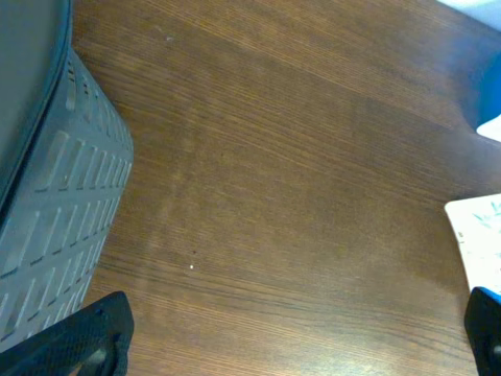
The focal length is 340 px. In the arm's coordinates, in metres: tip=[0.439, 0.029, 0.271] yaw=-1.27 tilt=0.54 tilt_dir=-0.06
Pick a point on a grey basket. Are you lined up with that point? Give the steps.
Grey basket: at (34, 264)
Spot straight below the gripper: (247, 230)
Gap right in the image: about -0.111 m
Gap up in the image: about 0.000 m
Image right, in the arm's axes = (cos(yaw), sin(yaw)) = (cos(-1.27), sin(-1.27)) = (0.296, -0.955)
Image up, in the arm's axes = (-sin(yaw), cos(yaw)) = (0.955, 0.296)
Move = gap right * image right + gap up * image up = -0.111 * (0.296, -0.955) + 0.000 * (0.955, 0.296) = (-0.033, 0.106) m
New position = tip + move = (0.439, 0.029) + (-0.033, 0.106) = (0.406, 0.135) m
Distance to move = sqrt((-0.033)^2 + 0.106^2) = 0.111 m
Lined up (within 0.02 m)? 0.111 >= 0.02, so no
